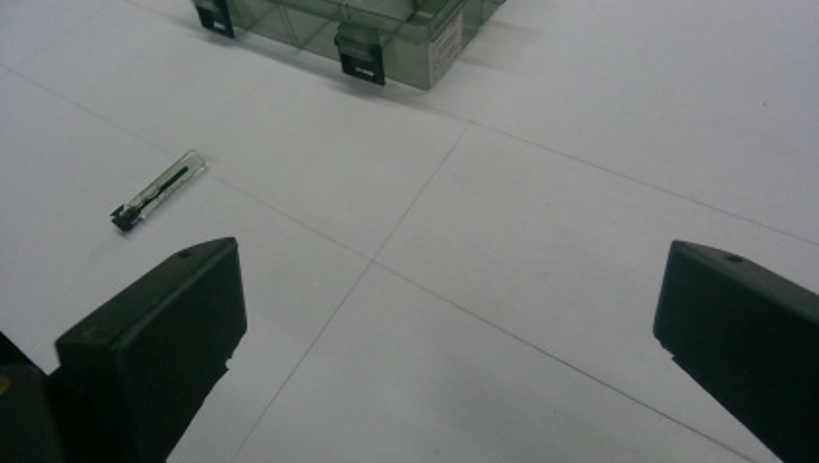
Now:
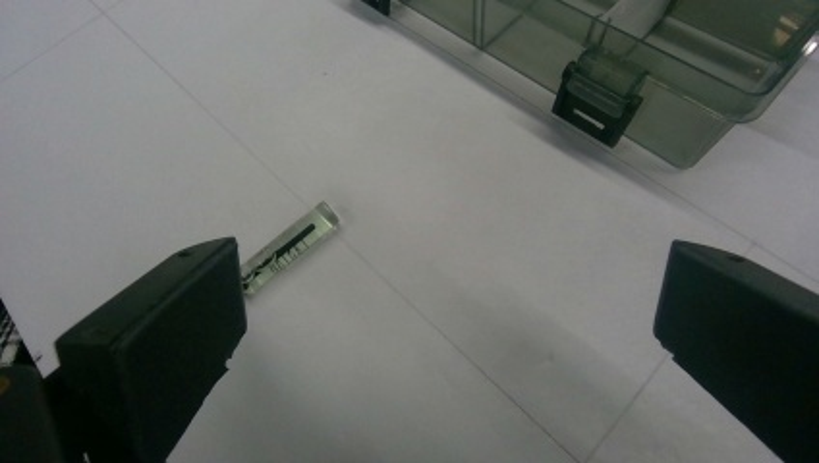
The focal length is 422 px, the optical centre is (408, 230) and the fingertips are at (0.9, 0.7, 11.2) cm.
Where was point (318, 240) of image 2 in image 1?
[191, 177]
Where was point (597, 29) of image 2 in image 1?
[343, 11]
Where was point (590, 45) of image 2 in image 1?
[342, 21]
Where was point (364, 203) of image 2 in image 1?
[224, 151]
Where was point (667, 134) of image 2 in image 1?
[413, 71]
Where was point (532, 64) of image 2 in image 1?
[331, 50]
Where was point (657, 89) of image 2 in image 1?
[390, 40]
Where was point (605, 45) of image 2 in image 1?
[353, 20]
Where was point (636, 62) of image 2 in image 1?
[368, 24]
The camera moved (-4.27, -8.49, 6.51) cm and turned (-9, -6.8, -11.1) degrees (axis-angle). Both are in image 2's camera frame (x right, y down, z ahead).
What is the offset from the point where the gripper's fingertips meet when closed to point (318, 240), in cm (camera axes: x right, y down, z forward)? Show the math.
Same point in image 1: (191, 177)
Lens distortion: small
Corrected for the turn = (191, 177) rotated by (9, 6.8, 11.1) degrees = (264, 76)
Disparity in y = 76 - 240 = -164 px
Pixels from centre = 76 - 230 = -154 px
Depth = (focal length × move down - pixels from centre × move ahead) / disparity = (422 × (-8.49) - (-154) × 6.51) / (-164) = (-3582.78 - (-1002.54)) / (-164) = -2580.24 / (-164) = 15.7 cm
Right of the camera = (x - centre x) × depth / focal length = (318 - 408) × 15.7 / 422 = -3.3 cm
Down from the camera = (y - centre y) × depth / focal length = (240 - 230) × 15.7 / 422 = 0.4 cm
From the fingertips = (right, down, depth) - fingertips = (-3.3, 0.4, 15.7) - (0.9, 0.7, 11.2) = (-4.2, -0.3, 4.5) cm
Between the fingers? no
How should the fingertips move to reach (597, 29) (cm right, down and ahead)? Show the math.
Same point in image 1: (343, 11)
Lens distortion: small
Corrected for the turn = (343, 11) rotated by (9, 6.8, 11.1) degrees = (444, -84)
Disparity in x = 444 - 597 = -153 px
Pixels from centre = 444 - 408 = 36 px
Depth = (focal length × move right - pixels from centre × move ahead) / disparity = (422 × (-4.27) - 36 × 6.51) / (-153) = (-1801.94 - 234.36) / (-153) = -2036.3 / (-153) = 13.3 cm
Right of the camera = (x - centre x) × depth / focal length = (597 - 408) × 13.3 / 422 = 6.0 cm
Down from the camera = (y - centre y) × depth / focal length = (29 - 230) × 13.3 / 422 = -6.3 cm
From the fingertips = (right, down, depth) - fingertips = (6.0, -6.3, 13.3) - (0.9, 0.7, 11.2) = (5.1, -7.0, 2.1) cm
Between the fingers? no
